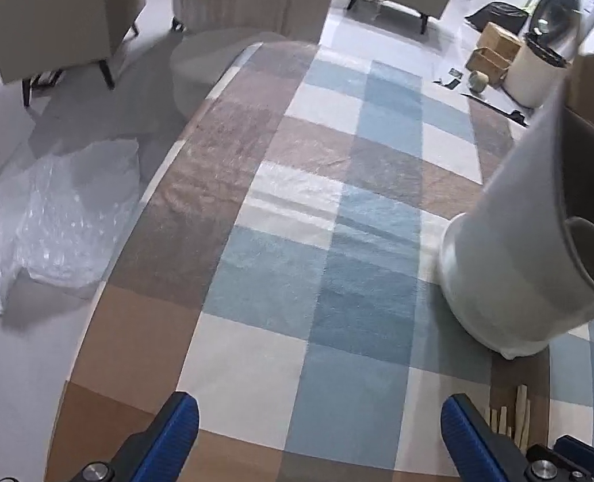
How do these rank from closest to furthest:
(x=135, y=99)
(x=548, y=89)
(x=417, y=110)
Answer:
(x=417, y=110) < (x=135, y=99) < (x=548, y=89)

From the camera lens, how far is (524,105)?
1228 mm

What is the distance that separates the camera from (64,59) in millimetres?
691

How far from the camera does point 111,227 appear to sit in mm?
592

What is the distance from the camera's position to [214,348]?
184 mm

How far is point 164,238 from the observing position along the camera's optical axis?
0.216m

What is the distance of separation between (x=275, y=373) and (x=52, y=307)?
52.6 cm

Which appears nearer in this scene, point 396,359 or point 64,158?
point 396,359

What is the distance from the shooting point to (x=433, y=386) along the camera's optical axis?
190mm

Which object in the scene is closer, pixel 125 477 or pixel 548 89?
pixel 125 477

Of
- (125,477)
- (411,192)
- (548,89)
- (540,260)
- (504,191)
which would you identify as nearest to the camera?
(125,477)

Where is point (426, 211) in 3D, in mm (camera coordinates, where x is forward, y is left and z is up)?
(266, -101, 26)

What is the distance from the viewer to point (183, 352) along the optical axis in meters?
0.180

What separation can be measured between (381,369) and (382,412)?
1.00 inches

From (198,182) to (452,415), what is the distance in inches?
8.46

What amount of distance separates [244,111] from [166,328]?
7.71 inches

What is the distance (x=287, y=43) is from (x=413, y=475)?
43.8cm

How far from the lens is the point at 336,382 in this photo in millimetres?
184

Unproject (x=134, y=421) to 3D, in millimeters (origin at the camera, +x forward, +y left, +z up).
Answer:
(155, 88, -90)

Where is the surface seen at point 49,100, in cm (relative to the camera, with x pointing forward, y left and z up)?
(79.4, 71.8, 45.0)

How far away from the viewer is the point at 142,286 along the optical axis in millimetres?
196

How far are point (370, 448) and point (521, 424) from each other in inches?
4.46

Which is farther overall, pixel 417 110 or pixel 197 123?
pixel 417 110
